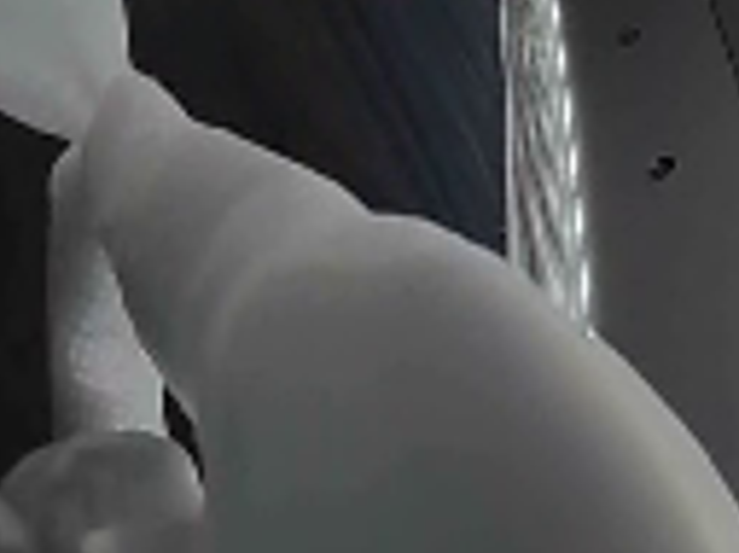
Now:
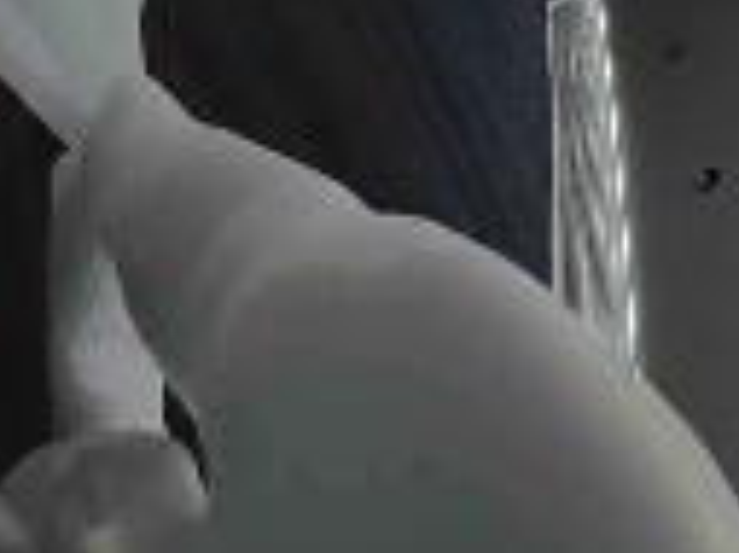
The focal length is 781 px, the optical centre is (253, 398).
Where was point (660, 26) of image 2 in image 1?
[613, 12]
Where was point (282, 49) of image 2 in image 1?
[228, 49]
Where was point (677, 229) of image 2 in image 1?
[631, 220]
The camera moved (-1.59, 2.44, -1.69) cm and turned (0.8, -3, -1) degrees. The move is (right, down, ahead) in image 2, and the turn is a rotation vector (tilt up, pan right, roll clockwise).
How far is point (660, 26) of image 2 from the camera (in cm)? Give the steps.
Same point in image 1: (613, 12)
Lens distortion: too large to triangulate
Depth: about 218.5 cm
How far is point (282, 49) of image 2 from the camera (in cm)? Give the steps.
Same point in image 1: (228, 49)
Lens distortion: too large to triangulate
Depth: about 119.6 cm
